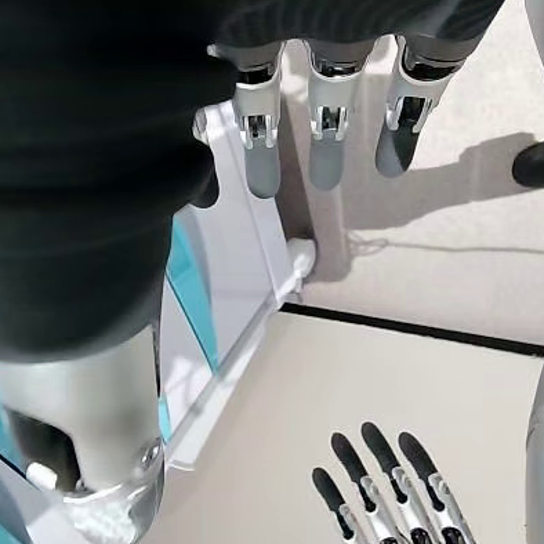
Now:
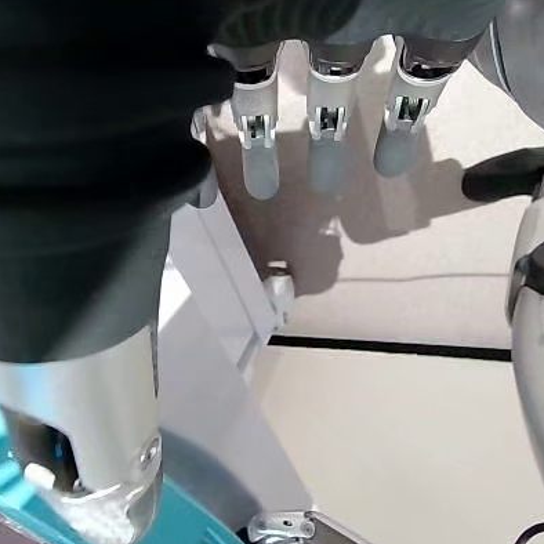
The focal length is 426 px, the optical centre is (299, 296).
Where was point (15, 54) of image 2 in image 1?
on the gripper
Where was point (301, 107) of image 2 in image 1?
hidden
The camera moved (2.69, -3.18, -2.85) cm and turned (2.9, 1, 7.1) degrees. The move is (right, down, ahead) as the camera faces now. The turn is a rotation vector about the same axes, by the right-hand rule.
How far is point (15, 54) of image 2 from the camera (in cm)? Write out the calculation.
Match in image 1: it moves with the camera, so can't triangulate
Depth by eye ≈ 4.3 cm
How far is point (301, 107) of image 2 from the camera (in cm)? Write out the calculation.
Match in image 1: hidden, so can't triangulate
Depth by eye ≈ 76.9 cm
